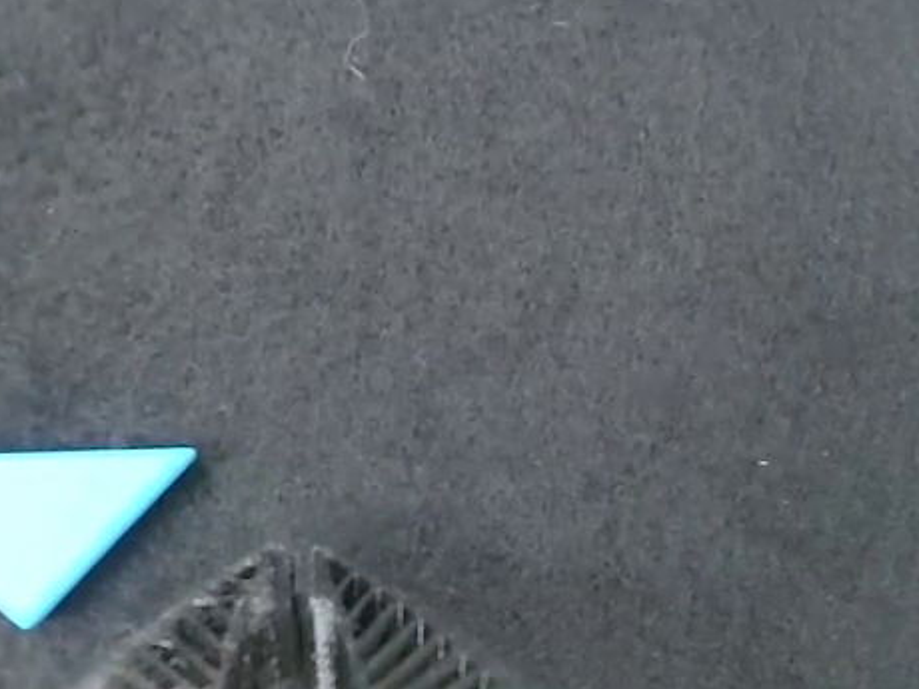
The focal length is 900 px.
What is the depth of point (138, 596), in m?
0.13
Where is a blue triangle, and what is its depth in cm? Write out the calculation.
Pixel: (20, 514)
Edges: (16, 453), (23, 628)
Apparent span = √((23 - 16)² + (628 - 453)²) = 175 px
Physical span ≈ 2.5 cm
Depth = focal length · physical span / apparent span = 900 · 2.5 / 175 = 12.9 cm
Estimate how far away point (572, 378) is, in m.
0.15
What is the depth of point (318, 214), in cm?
14.3
